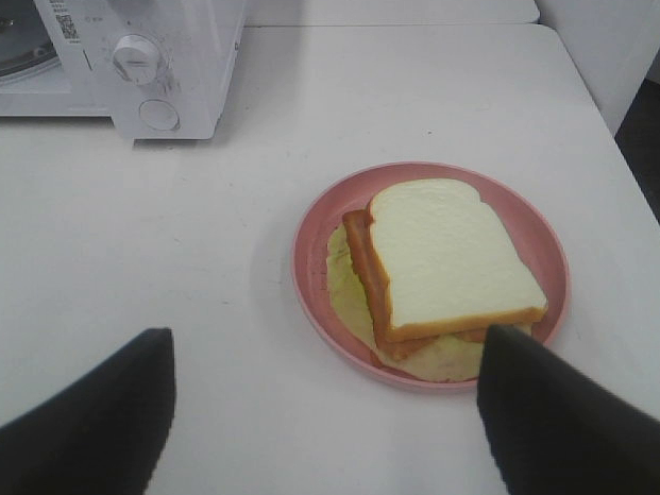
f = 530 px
Has the spot at x=338, y=224 got more than 20 cm of space between it and the camera? Answer: Yes.
Which lies at the greater depth: the spot at x=314, y=450 or the spot at x=129, y=214? Answer: The spot at x=129, y=214.
How far do you reckon the spot at x=438, y=394 is from the spot at x=129, y=214? Use cm. No need to be exact. Answer: 31 cm.
I need to know if the spot at x=358, y=326 is closer than 47 cm to the camera. Answer: Yes.
Tell me the distance from the camera to the spot at x=438, y=394. Use cm. No need to be exact. Answer: 36 cm.
In this image, which is closer: the spot at x=31, y=287 or the spot at x=418, y=334? Answer: The spot at x=418, y=334.
Next, the distance between the spot at x=314, y=450 and the spot at x=31, y=287. Use cm. No need to be exact. Answer: 26 cm.
